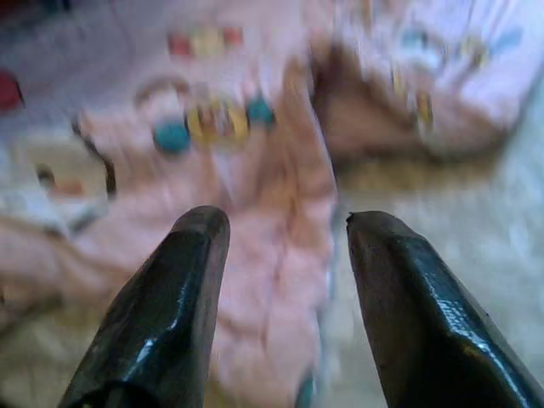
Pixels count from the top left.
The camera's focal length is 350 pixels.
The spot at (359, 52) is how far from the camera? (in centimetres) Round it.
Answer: 35 centimetres
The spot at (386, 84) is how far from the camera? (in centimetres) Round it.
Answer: 36 centimetres
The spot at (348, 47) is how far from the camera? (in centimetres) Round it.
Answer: 35 centimetres
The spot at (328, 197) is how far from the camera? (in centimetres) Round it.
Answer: 35 centimetres
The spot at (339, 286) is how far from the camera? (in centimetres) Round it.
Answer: 33 centimetres
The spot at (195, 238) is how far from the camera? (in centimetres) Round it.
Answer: 7 centimetres
